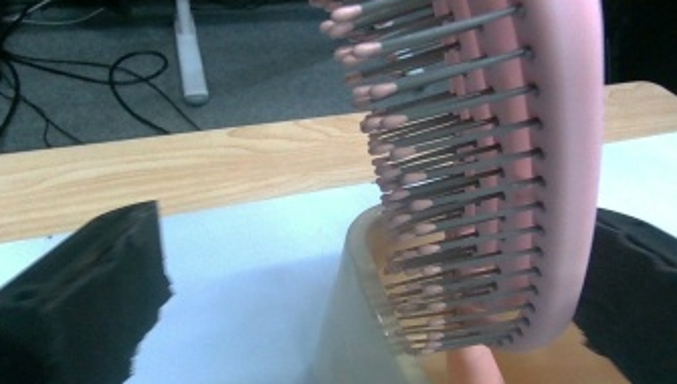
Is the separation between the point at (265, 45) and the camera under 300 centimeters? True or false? true
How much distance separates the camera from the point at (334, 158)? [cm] About 34 centimeters.
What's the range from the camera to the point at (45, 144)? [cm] Close to 111 centimeters.
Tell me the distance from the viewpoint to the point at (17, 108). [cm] Around 118 centimeters.
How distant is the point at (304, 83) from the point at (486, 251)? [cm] approx 142 centimeters
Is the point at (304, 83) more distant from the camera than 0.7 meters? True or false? true
